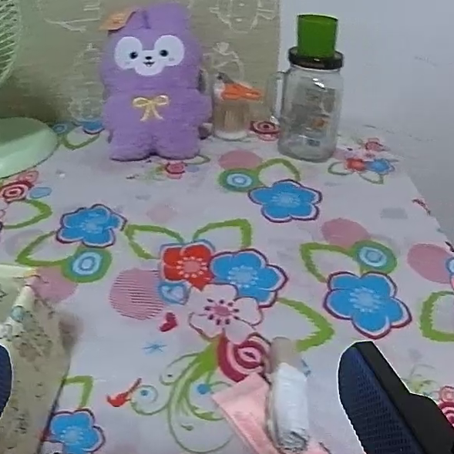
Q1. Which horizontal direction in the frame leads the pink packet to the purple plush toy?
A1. left

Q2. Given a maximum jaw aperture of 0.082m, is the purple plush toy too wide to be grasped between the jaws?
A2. Yes

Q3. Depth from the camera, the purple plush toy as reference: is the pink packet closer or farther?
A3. closer

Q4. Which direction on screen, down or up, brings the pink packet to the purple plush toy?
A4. up

